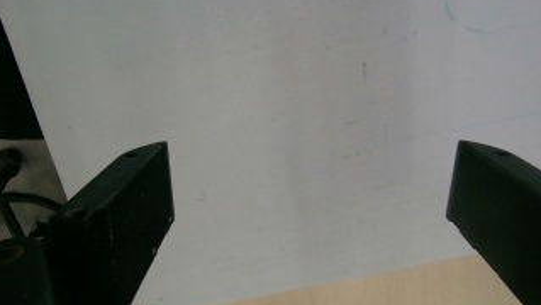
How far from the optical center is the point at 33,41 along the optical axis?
24.5cm

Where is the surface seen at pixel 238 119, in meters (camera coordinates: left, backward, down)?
(0.024, -0.273, -0.025)

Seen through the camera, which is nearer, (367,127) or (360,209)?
(367,127)

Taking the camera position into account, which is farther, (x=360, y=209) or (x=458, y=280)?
(x=458, y=280)

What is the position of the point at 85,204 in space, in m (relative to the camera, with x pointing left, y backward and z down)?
(0.035, -0.070, 0.010)

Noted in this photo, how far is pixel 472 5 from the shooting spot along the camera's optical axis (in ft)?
0.851

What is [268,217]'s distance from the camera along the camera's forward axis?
30.2 cm

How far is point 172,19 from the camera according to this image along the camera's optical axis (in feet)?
0.811

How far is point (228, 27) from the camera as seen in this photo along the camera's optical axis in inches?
9.91

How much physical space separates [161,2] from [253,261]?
0.700 feet

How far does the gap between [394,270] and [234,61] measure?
227 mm

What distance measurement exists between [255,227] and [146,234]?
0.222 m

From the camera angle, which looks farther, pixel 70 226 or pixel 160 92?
pixel 160 92

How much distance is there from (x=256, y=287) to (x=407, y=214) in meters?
0.144

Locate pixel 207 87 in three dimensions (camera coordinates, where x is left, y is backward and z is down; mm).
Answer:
(45, -264, -47)

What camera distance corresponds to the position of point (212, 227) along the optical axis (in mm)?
301

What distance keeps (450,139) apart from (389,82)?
73 millimetres

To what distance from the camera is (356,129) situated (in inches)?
11.15

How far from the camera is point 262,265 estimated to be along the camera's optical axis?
31.6 cm

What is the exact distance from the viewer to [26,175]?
925 millimetres

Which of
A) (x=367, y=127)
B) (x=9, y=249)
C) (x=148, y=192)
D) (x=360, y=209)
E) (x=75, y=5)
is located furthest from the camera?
(x=360, y=209)

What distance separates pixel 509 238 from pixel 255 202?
227mm

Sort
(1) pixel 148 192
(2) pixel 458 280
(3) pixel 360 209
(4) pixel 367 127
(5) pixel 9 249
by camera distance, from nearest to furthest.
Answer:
(5) pixel 9 249, (1) pixel 148 192, (4) pixel 367 127, (3) pixel 360 209, (2) pixel 458 280
